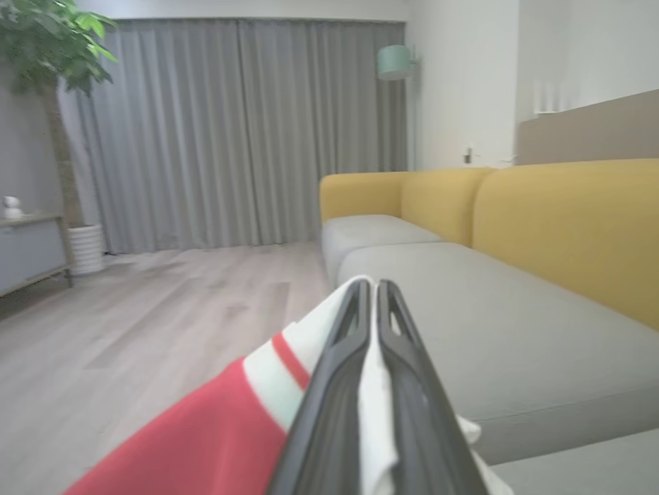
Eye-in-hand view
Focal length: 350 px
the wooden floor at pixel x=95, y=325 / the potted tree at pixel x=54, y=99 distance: 1.85 meters
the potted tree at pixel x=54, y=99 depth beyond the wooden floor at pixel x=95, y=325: 0.86 meters
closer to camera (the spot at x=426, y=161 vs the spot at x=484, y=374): the spot at x=484, y=374
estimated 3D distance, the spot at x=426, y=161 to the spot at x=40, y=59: 2.83 meters
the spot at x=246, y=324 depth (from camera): 1.66 meters
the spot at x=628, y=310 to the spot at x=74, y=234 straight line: 3.20 meters
